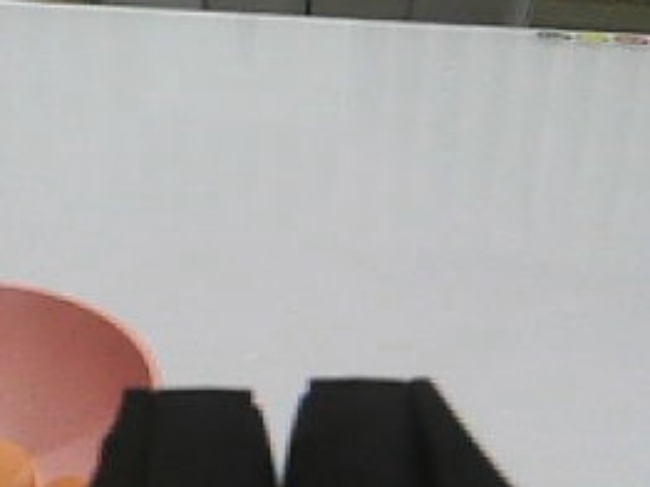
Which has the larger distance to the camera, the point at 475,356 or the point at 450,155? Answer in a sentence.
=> Of the point at 475,356 and the point at 450,155, the more distant from the viewpoint is the point at 450,155.
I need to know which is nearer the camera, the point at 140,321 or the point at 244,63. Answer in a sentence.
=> Of the two, the point at 140,321 and the point at 244,63, the one nearest the camera is the point at 140,321.
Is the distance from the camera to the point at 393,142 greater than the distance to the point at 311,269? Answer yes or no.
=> Yes
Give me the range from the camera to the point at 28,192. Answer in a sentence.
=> The point at 28,192 sits 61.0 cm from the camera.
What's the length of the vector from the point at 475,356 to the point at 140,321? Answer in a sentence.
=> The distance separating the point at 475,356 and the point at 140,321 is roughly 13.8 cm.
